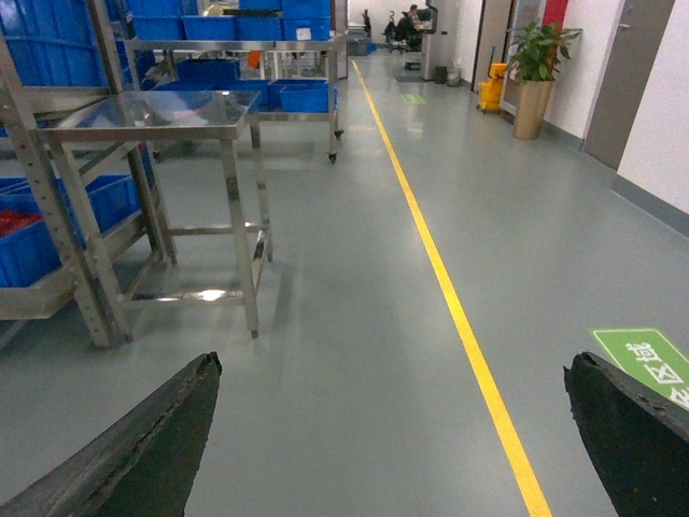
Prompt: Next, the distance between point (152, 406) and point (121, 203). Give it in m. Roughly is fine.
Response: 2.1 meters

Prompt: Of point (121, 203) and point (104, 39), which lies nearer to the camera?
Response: point (104, 39)

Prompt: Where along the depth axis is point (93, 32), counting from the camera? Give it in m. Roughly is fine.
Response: 1.6 meters

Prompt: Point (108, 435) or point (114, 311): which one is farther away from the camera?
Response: point (114, 311)

